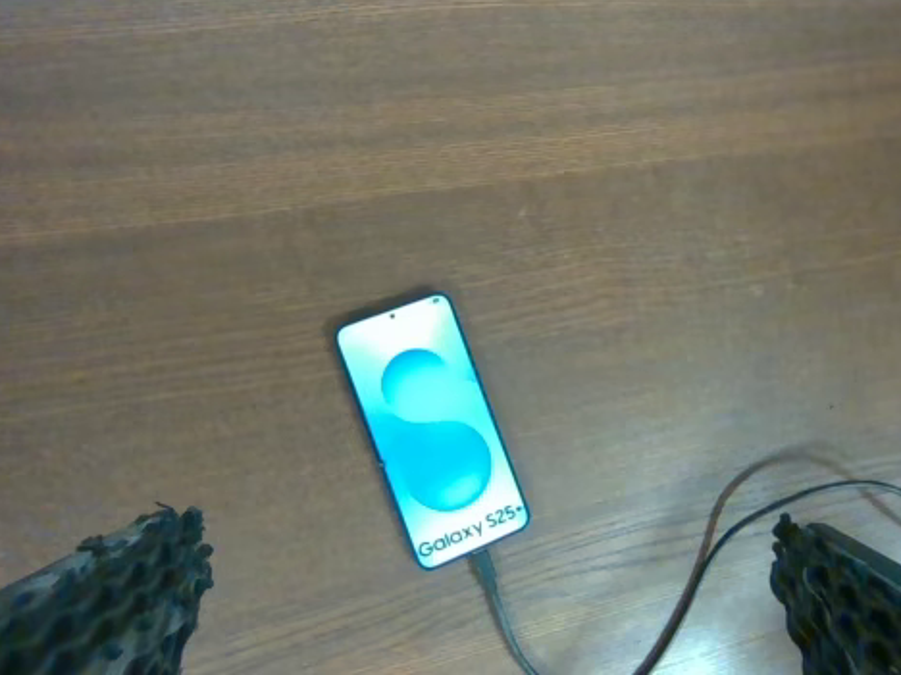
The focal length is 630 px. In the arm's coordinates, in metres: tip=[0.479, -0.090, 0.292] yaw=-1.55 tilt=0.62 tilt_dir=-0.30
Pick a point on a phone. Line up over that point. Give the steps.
Phone: at (428, 414)
Spot straight below the gripper: (393, 445)
Offset right in the picture ~ 0.021 m
Offset up in the picture ~ 0.019 m
Picture right, in the arm's axes = (cos(yaw), sin(yaw)) = (cos(-1.55), sin(-1.55)) = (0.021, -1.000)
Picture up, in the arm's axes = (-sin(yaw), cos(yaw)) = (1.000, 0.021)
Move = offset right * picture right + offset up * picture up = 0.021 * (0.021, -1.000) + 0.019 * (1.000, 0.021) = (0.019, -0.021) m
Target = tip + move = (0.479, -0.090) + (0.019, -0.021) = (0.498, -0.111) m
Length of the move = sqrt(0.019**2 + (-0.021)**2) = 0.028 m
Lined up before moving (within 0.02 m)? 0.028 >= 0.02, so no
